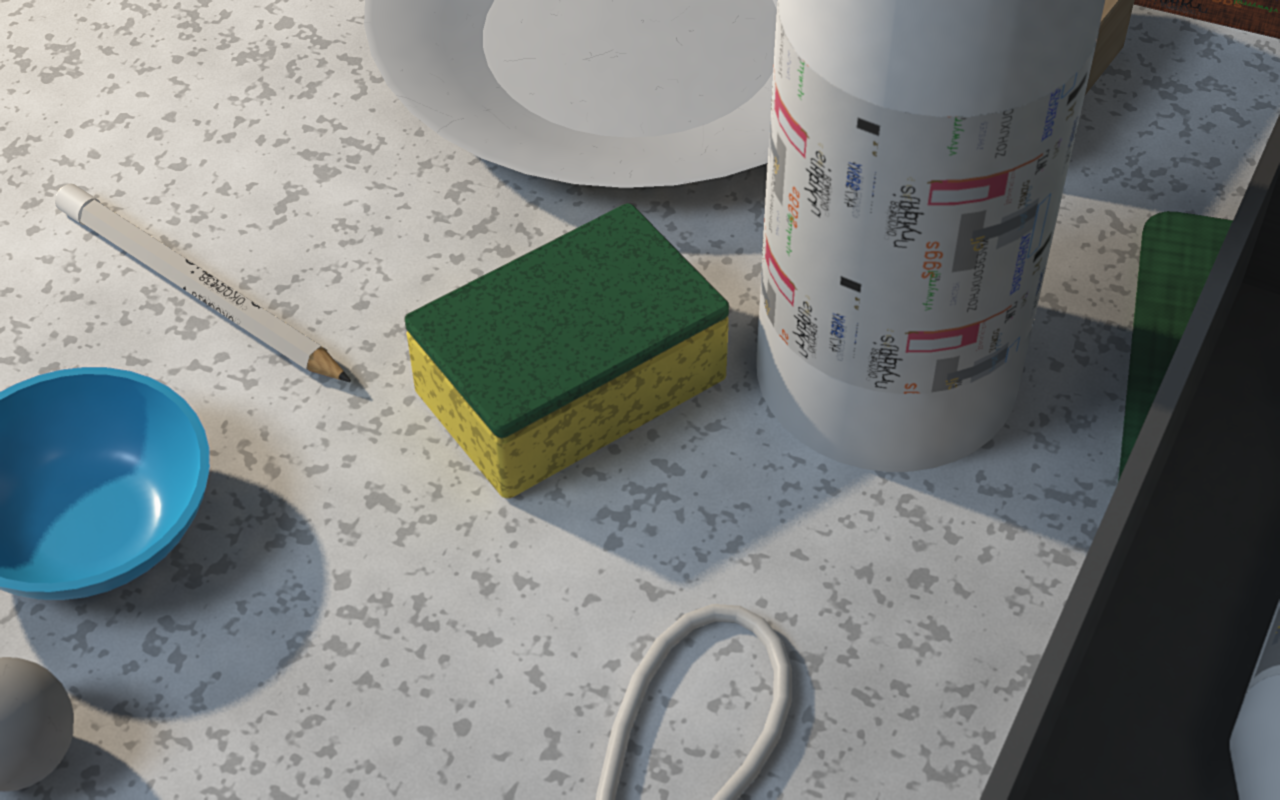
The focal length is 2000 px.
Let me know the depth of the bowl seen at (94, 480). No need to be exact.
around 64 cm
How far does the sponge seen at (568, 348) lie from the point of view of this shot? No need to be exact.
around 63 cm
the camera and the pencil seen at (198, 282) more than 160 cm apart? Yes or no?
no
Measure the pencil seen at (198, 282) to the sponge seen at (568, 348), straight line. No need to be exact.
around 14 cm
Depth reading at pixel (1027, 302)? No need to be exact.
around 61 cm
